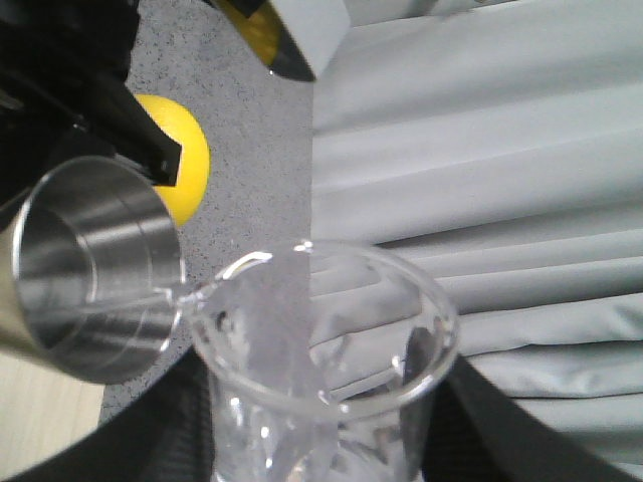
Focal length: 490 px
If you measured straight from the jigger at (x=96, y=266) to the spot at pixel (x=239, y=100) with a ruler, what would you get, in centimetres? Just the number.
42.8
At what distance from the camera does the jigger at (x=96, y=266) appear, in centimetres? Just the number.
12.6
How far is the spot at pixel (x=564, y=355) from where the picture was taken, in centimetres? Just the number.
51.1
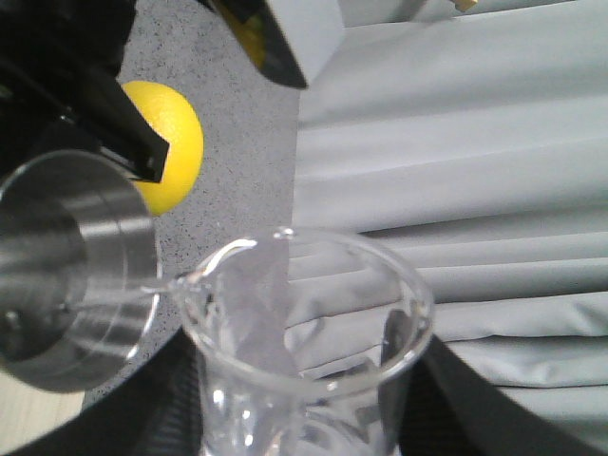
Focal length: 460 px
If you measured straight from the spot at pixel (x=83, y=235) to the spot at pixel (x=356, y=173) with a ruler, what would you get, in centimetres? Just the number.
57.8
At what distance from the camera does the spot at pixel (x=101, y=368) appear, in centimetres? Just the number.
10.2
How far is the spot at pixel (x=356, y=173) from where the picture was taken, in centimetres? Just the number.
67.2
